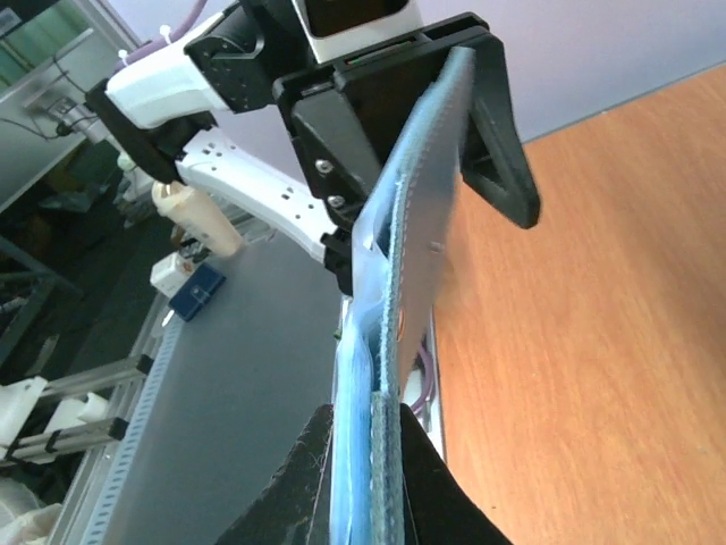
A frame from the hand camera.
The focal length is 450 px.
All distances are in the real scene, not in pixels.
The distance of the point at (106, 277) from the point at (461, 200) is about 343.0 cm.
The distance of the point at (115, 337) from the point at (125, 274) is about 69.6 cm.
From the lens, the point at (115, 337) is about 269.7 cm away.
Measured from the camera, the point at (106, 277) is 337.3 cm away.
Looking at the point at (266, 112) and the point at (548, 283), the camera sits closer to the point at (548, 283).
Between the point at (665, 225) and the point at (125, 274), the one that comes first in depth is the point at (665, 225).
The distance from the camera to the point at (461, 200) is 65.1 cm.
